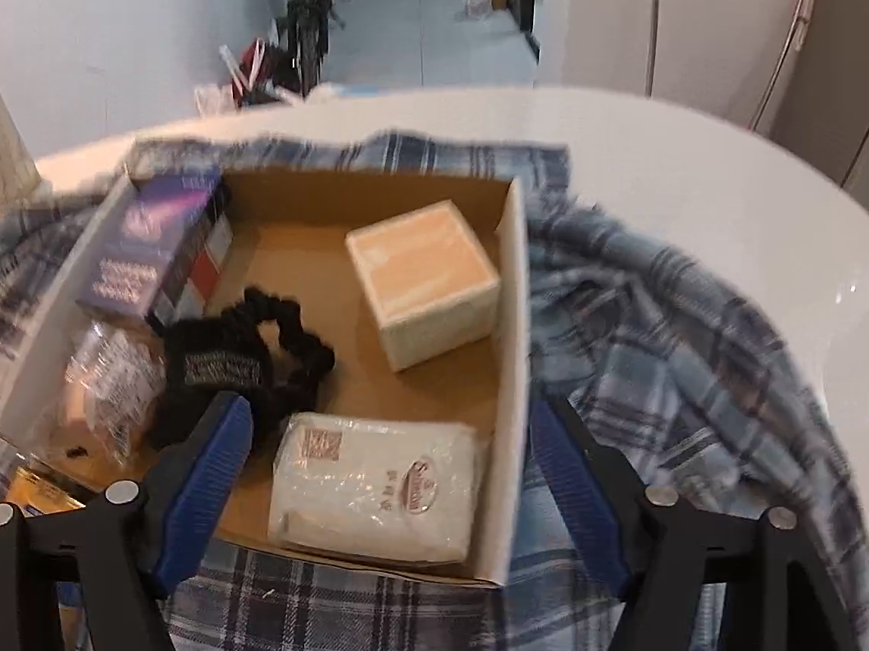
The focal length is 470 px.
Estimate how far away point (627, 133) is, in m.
0.328
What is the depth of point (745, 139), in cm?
31.9
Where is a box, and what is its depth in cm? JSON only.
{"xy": [428, 281], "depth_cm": 18.6}
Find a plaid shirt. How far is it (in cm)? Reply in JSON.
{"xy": [677, 374], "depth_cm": 17.5}
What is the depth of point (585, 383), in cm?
19.0
